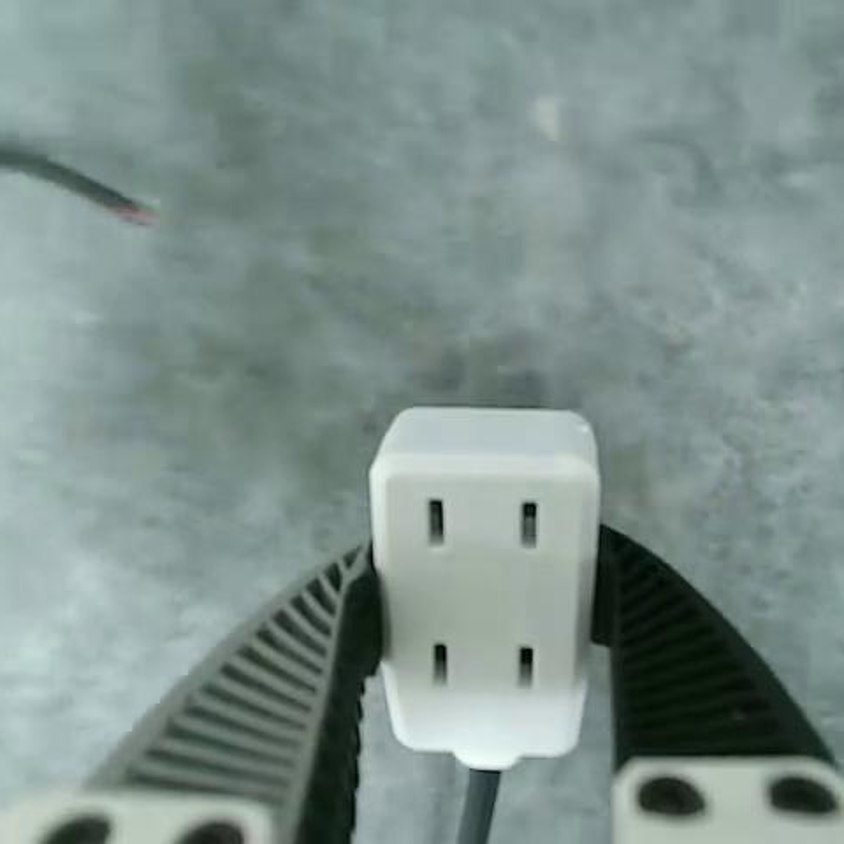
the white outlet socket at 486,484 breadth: 3.0 cm.
